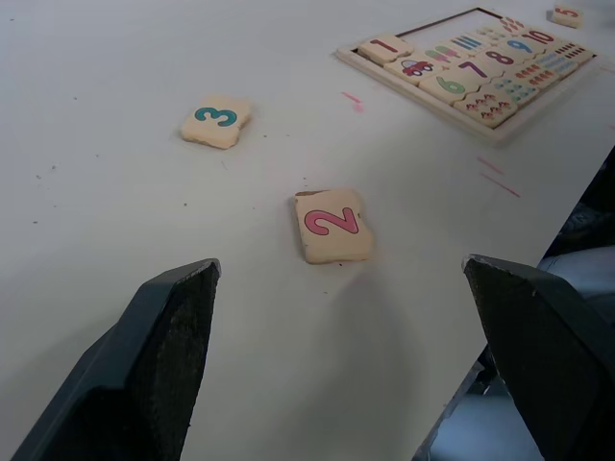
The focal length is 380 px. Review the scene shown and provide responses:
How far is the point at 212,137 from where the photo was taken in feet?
0.586

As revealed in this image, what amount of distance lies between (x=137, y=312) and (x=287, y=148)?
13.1cm

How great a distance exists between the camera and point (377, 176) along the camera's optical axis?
0.179 metres

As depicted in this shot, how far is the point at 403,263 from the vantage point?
147 millimetres

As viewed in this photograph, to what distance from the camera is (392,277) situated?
142 millimetres

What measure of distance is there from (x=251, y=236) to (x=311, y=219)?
2.5 centimetres

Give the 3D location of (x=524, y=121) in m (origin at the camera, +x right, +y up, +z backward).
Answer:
(0.132, 0.066, -0.229)

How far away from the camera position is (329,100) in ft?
0.716

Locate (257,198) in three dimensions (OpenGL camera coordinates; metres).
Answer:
(-0.021, 0.013, -0.160)

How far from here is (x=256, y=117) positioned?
198 mm

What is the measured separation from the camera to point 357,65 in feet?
0.815

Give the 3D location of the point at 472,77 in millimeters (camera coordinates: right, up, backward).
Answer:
(109, 101, -250)

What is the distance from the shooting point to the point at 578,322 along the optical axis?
6.4 centimetres

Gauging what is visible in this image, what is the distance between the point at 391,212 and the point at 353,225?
0.023 metres

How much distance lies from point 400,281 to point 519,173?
105mm

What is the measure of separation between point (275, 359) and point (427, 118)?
16.6 cm

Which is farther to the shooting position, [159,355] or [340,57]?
[340,57]

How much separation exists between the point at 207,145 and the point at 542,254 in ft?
0.515

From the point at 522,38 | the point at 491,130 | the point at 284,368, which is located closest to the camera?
the point at 284,368

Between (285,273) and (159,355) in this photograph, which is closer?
(159,355)

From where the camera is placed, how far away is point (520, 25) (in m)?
0.330

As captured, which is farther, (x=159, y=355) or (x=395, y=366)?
(x=395, y=366)

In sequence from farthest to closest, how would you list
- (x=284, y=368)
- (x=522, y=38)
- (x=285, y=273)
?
(x=522, y=38) > (x=285, y=273) > (x=284, y=368)
